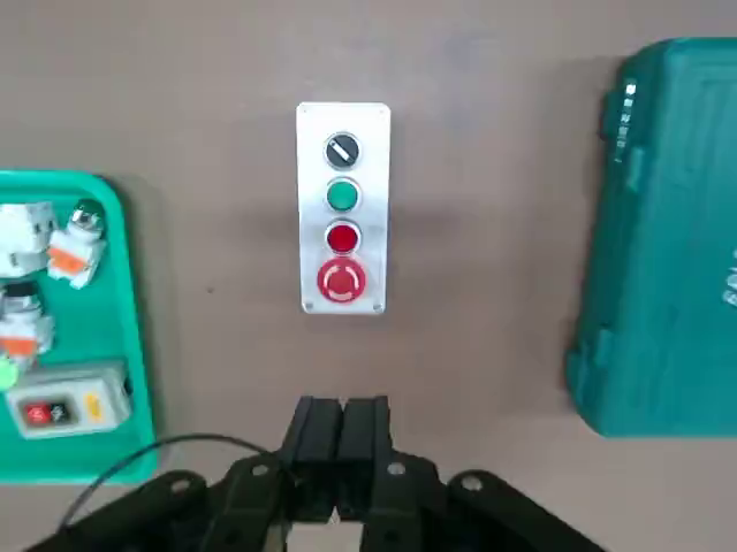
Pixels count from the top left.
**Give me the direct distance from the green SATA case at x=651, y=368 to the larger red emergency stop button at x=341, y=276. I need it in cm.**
28.9

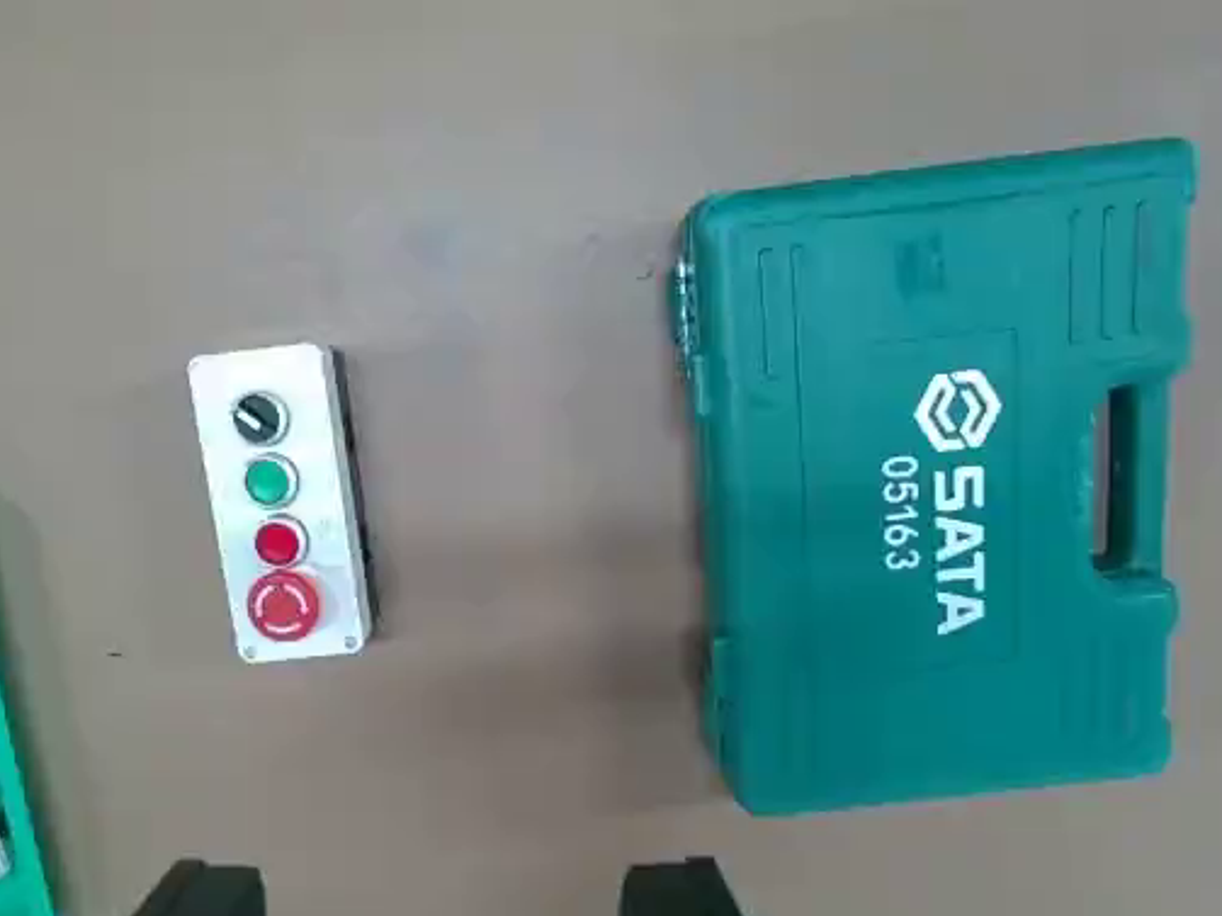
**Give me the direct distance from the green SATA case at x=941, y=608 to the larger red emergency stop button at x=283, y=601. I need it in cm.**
35.7

